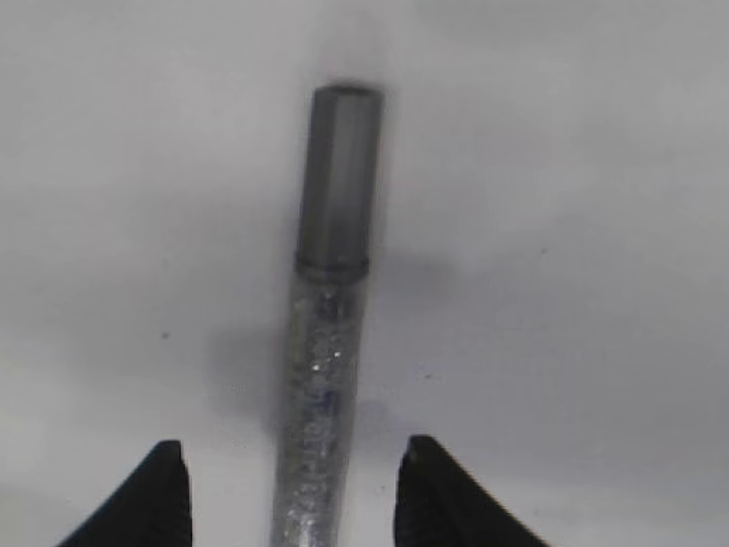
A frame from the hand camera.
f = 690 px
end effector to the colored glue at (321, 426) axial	15 millimetres
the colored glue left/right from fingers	right 7 millimetres
